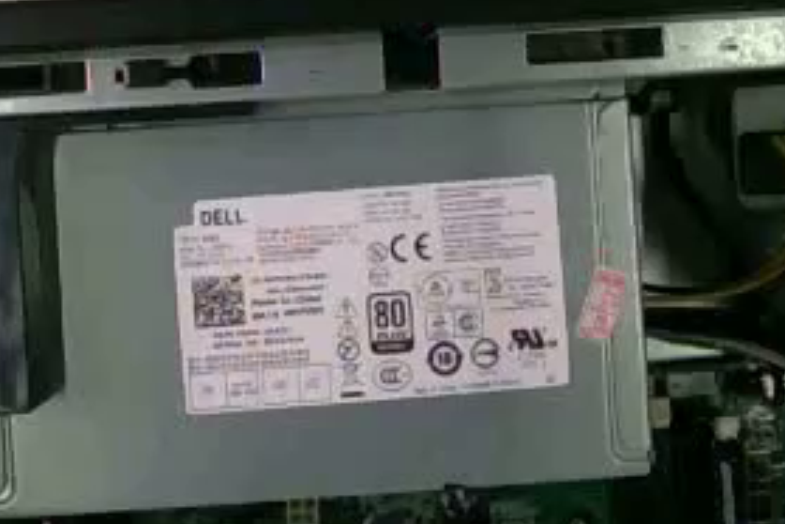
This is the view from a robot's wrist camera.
Give me the width of the grey power supply, please. Report lengths in cm. Round it. Answer in a sentence. I'd estimate 8 centimeters.
